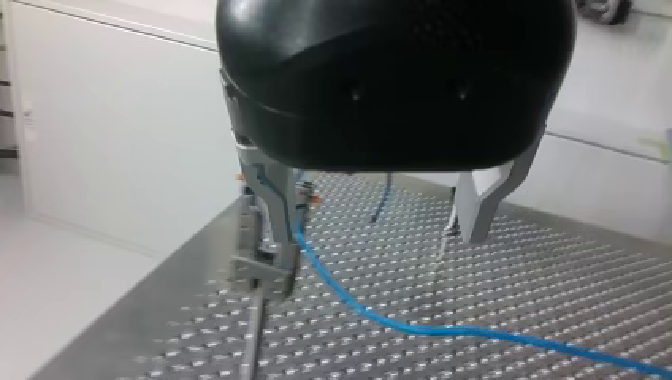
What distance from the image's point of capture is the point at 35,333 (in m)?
1.181

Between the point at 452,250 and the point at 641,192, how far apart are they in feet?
2.526

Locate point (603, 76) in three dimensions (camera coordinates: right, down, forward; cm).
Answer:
(62.9, -29.6, 115.7)

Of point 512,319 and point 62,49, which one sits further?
point 62,49

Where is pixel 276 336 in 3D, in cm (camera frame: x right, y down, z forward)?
(-4.9, 10.5, 37.1)

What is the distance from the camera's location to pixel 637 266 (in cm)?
61.0

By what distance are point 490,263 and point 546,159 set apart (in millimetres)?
679

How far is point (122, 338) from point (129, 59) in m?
1.102

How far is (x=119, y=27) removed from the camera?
4.045 feet

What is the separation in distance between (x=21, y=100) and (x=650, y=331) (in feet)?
5.244

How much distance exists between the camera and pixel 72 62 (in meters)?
1.306

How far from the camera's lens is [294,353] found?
0.362 metres

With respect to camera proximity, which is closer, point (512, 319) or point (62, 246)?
point (512, 319)

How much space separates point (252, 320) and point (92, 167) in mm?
1373

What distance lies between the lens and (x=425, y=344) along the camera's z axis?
398 mm

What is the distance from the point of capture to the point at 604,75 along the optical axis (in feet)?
3.792

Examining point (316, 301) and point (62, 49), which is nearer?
point (316, 301)

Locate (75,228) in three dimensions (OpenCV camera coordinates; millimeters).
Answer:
(-850, 91, 1555)

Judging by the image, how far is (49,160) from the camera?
4.814 ft

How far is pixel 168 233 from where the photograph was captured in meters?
1.469

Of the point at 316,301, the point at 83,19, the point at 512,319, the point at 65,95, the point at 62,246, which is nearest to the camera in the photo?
the point at 316,301

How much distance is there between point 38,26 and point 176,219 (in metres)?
0.628

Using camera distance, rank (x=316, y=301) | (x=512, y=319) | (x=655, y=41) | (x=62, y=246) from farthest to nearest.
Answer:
(x=62, y=246), (x=655, y=41), (x=512, y=319), (x=316, y=301)
